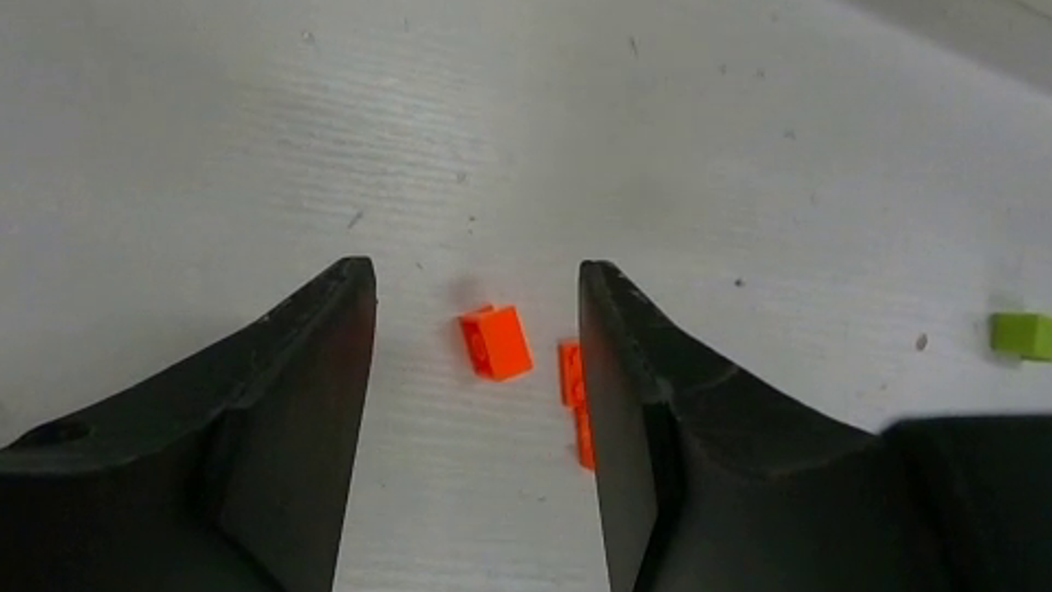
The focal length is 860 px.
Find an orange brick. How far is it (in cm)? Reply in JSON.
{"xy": [497, 339], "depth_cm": 19.9}
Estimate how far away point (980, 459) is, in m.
0.03
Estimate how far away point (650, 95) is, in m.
0.24
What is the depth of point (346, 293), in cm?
12.4
